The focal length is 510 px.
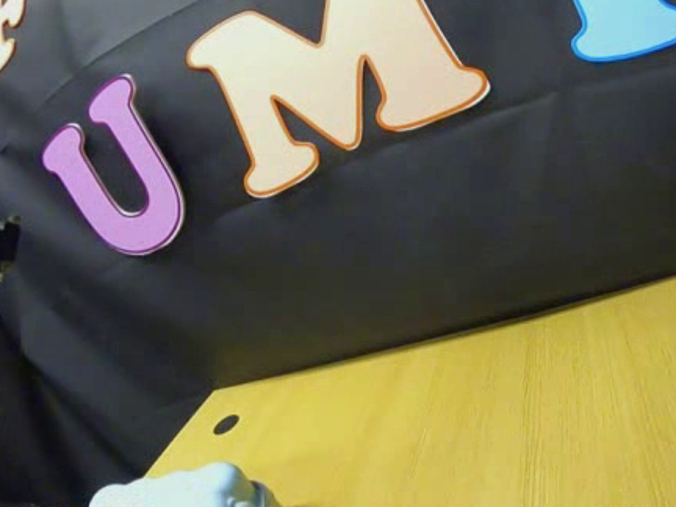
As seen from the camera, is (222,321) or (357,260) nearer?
(357,260)

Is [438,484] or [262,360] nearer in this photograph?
[438,484]

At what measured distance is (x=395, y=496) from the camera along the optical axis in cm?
46.9

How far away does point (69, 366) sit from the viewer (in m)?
0.981

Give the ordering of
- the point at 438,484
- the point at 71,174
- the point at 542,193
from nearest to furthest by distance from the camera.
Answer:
the point at 438,484 < the point at 542,193 < the point at 71,174

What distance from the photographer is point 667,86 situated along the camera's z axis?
523 millimetres

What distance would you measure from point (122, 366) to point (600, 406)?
0.884 m

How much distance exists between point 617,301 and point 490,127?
324 millimetres

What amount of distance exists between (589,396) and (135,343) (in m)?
0.813

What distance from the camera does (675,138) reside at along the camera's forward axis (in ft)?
1.771

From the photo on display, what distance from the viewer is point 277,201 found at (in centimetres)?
73.5

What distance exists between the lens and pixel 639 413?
41.0 centimetres

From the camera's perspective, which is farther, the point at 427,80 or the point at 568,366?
the point at 427,80

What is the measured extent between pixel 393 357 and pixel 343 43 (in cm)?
53.4

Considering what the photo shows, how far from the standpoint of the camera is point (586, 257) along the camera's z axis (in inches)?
24.79

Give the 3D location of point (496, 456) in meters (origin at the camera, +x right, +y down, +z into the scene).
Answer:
(0.155, 0.234, 0.458)

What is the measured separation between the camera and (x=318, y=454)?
2.000 feet

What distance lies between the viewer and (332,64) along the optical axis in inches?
25.96

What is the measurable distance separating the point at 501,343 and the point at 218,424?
19.85 inches

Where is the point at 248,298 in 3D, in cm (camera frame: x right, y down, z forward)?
(-14.7, 7.7, 81.0)

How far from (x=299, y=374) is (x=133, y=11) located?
783 mm

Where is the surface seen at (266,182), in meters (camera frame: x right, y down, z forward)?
(-0.106, -0.118, 0.730)

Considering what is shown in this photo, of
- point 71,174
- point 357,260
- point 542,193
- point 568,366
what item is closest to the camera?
point 568,366
